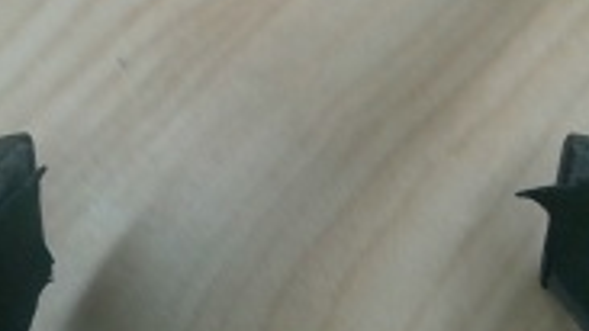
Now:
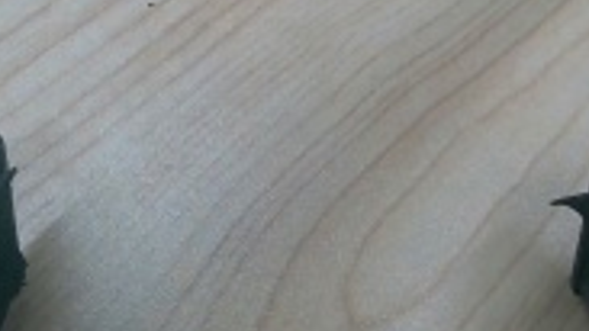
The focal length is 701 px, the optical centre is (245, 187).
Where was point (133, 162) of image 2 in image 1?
[117, 226]
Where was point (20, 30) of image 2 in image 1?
[1, 101]
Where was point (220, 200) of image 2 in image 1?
[201, 257]
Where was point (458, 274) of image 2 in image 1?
[434, 312]
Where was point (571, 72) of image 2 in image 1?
[542, 89]
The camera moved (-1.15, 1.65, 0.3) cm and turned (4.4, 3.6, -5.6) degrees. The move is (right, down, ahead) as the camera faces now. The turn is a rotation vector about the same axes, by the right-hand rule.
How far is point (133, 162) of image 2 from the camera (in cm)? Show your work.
In image 1: (117, 226)
Lens distortion: small
Without the rotation = (117, 226) rotated by (-4.4, -3.6, 5.6) degrees = (64, 266)
Parallax in y = 266 - 162 = 104 px
Pixels from centre = 266 - 187 = 79 px
Depth = (focal length × move down - pixels from centre × move ahead) / parallax = (701 × 1.65 - 79 × 0.3) / 104 = (1156.65 - 23.7) / 104 = 1132.95 / 104 = 10.9 cm
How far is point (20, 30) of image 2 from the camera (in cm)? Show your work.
In image 1: (1, 101)
Lens distortion: small
Without the rotation = (1, 101) rotated by (-4.4, -3.6, 5.6) degrees = (-40, 128)
Parallax in y = 128 - 30 = 98 px
Pixels from centre = 128 - 187 = -59 px
Depth = (focal length × move down - pixels from centre × move ahead) / parallax = (701 × 1.65 - (-59) × 0.3) / 98 = (1156.65 - (-17.7)) / 98 = 1174.35 / 98 = 12.0 cm
